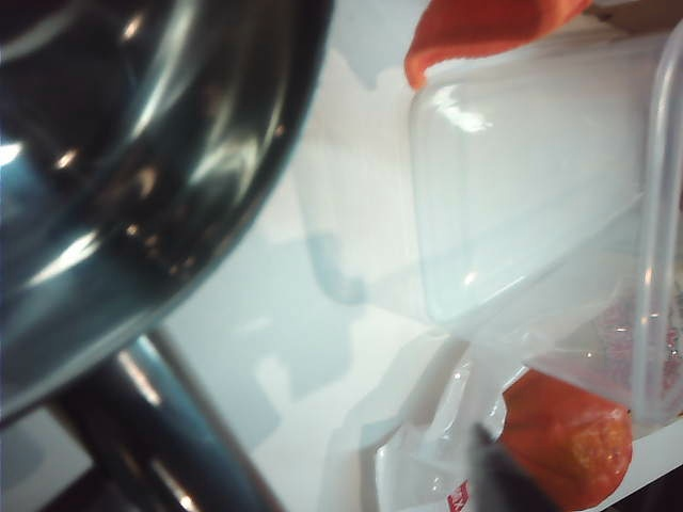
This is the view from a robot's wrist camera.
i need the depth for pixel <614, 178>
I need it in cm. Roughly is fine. 36
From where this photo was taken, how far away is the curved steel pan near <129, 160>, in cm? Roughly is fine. 14
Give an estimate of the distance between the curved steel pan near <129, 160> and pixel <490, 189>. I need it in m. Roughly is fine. 0.18
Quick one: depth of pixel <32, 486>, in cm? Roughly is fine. 14
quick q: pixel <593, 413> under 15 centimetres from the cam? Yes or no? no
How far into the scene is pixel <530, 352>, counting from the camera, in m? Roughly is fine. 0.27
